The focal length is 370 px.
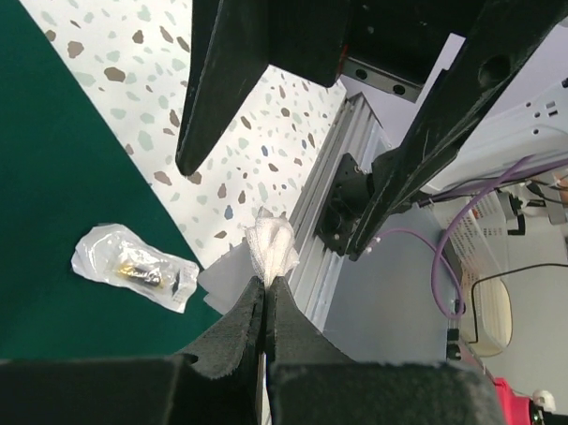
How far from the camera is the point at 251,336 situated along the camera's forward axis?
0.281ft

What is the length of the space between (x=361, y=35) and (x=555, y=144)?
347 mm

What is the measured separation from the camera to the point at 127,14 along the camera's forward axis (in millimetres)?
393

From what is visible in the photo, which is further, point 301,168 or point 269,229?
point 301,168

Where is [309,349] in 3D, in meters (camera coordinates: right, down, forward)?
(0.005, 0.029, 0.076)

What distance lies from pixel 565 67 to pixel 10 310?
78.4 centimetres

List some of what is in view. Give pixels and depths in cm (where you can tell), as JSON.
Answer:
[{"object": "dark green cloth drape", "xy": [52, 178], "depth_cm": 29.5}, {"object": "small clear packet", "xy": [136, 268]}]

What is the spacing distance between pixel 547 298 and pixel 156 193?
8.806 ft

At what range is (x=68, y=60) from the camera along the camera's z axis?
333 millimetres

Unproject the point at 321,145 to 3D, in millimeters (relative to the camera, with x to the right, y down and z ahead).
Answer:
(65, -115, 630)

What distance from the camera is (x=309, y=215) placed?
54.7 cm

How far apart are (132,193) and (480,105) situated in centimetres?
30.7

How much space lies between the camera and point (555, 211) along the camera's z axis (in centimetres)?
81.8

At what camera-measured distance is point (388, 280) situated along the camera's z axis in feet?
2.267

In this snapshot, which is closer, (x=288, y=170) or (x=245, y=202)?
(x=245, y=202)

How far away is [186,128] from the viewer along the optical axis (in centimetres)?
14.9

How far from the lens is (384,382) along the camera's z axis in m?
0.032

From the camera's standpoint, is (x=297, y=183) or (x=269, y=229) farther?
(x=297, y=183)
